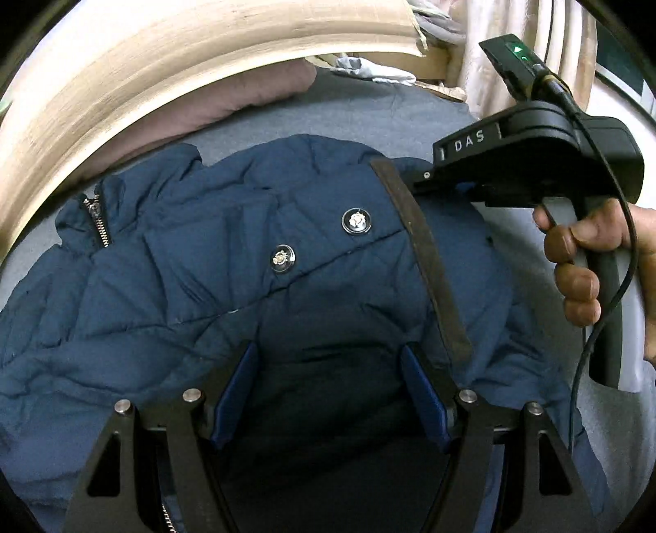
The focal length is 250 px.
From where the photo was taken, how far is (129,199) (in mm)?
150

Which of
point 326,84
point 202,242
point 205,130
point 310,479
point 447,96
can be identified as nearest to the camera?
point 310,479

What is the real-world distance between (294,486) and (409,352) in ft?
0.240

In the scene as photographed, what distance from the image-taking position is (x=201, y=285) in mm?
119

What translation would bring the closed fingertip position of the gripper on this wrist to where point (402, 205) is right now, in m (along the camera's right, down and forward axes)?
(0.044, -0.078, 0.005)

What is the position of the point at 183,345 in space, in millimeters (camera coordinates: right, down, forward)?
(-72, 33, 107)

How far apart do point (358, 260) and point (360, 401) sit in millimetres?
66

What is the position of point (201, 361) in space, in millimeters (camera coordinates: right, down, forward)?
(-59, 39, 103)

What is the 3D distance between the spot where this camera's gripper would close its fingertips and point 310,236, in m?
0.058

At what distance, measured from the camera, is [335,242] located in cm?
12.7

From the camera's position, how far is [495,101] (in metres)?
0.679

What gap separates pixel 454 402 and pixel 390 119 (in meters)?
0.407

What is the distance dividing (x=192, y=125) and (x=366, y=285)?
419mm

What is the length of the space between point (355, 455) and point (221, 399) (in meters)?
0.056

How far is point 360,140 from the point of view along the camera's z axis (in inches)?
10.79

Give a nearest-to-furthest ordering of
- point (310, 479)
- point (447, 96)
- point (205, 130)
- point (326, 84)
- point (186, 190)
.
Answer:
point (310, 479) → point (186, 190) → point (205, 130) → point (326, 84) → point (447, 96)

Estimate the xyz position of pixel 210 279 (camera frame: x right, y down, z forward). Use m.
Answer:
(-0.061, 0.000, 0.120)

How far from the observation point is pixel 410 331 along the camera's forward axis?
4.34 inches

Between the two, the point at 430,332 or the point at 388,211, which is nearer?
the point at 430,332

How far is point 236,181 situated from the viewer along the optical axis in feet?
0.566

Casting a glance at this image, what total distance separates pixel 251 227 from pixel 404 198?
0.090 metres

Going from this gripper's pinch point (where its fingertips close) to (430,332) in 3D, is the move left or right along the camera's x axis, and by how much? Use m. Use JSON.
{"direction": "right", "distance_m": 0.048}

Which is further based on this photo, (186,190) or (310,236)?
(186,190)

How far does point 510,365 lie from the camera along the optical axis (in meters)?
0.101

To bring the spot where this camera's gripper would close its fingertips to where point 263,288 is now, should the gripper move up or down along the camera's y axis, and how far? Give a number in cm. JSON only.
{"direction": "up", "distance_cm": 3.0}

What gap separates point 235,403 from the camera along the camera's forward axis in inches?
3.03

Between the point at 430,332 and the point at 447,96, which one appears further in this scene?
the point at 447,96
